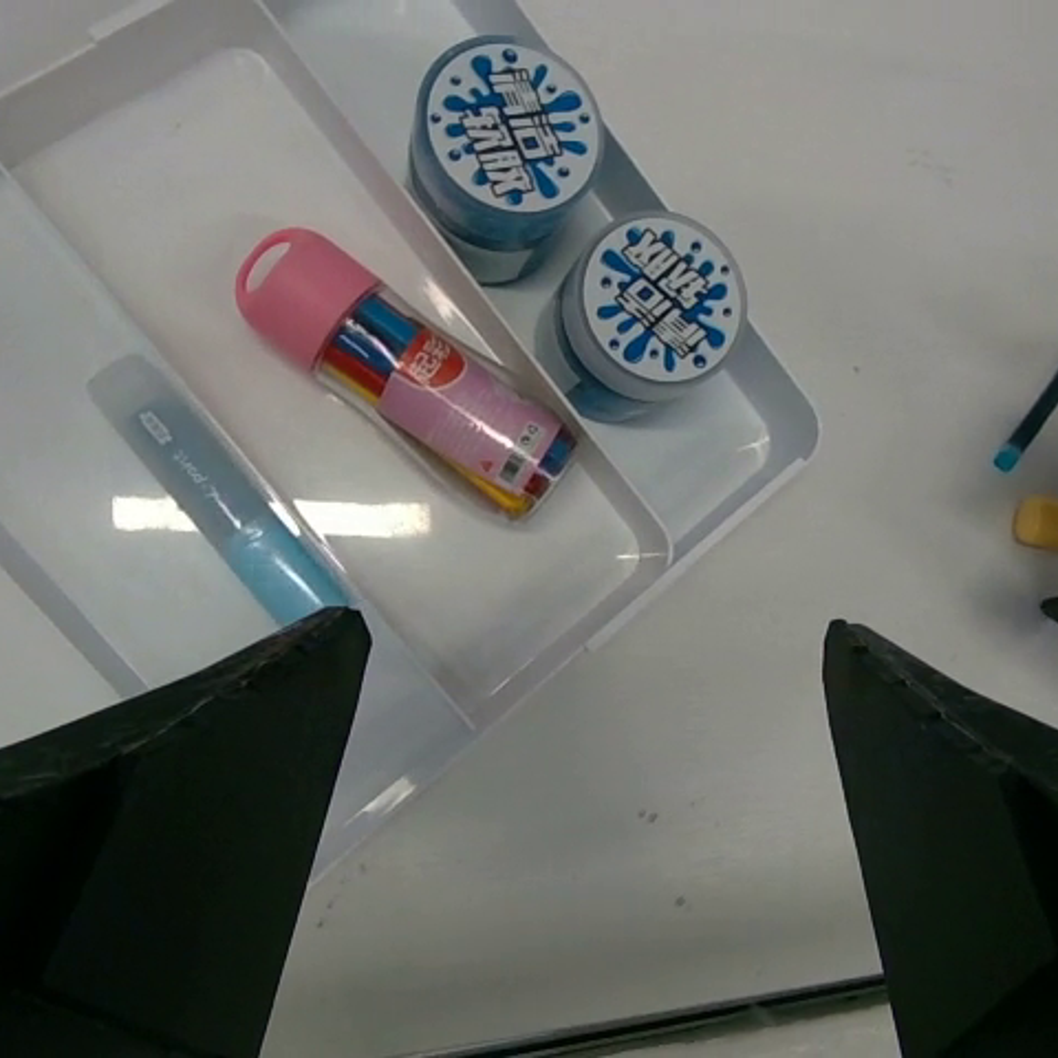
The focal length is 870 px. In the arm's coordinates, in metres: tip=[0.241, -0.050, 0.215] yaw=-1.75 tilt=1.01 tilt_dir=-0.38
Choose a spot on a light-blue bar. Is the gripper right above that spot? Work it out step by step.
Light-blue bar: pixel (217, 510)
Going straight down, the gripper lands at: (452, 624)
Gap right in the image ≈ -0.087 m
Gap up in the image ≈ 0.040 m
Image right, in the arm's axes = (cos(yaw), sin(yaw)) = (cos(-1.75), sin(-1.75)) = (-0.178, -0.984)
Image up, in the arm's axes = (-sin(yaw), cos(yaw)) = (0.984, -0.178)
Move = gap right × image right + gap up × image up = -0.087 × (-0.178, -0.984) + 0.040 × (0.984, -0.178) = (0.055, 0.078) m
New position = tip + move = (0.241, -0.050) + (0.055, 0.078) = (0.296, 0.028) m
Length of the move = √(0.055² + 0.078²) = 0.095 m
Lined up (within 0.02 m)? 0.095 ≥ 0.02, so no
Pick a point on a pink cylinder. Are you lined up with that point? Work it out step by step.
Pink cylinder: pixel (402, 375)
Going straight down, the gripper lands at: (452, 624)
Gap right in the image ≈ -0.025 m
Gap up in the image ≈ 0.087 m
Image right, in the arm's axes = (cos(yaw), sin(yaw)) = (cos(-1.75), sin(-1.75)) = (-0.178, -0.984)
Image up, in the arm's axes = (-sin(yaw), cos(yaw)) = (0.984, -0.178)
Move = gap right × image right + gap up × image up = -0.025 × (-0.178, -0.984) + 0.087 × (0.984, -0.178) = (0.090, 0.009) m
New position = tip + move = (0.241, -0.050) + (0.090, 0.009) = (0.331, -0.041) m
Length of the move = √(0.090² + 0.009²) = 0.090 m
Lined up (within 0.02 m)? 0.090 ≥ 0.02, so no
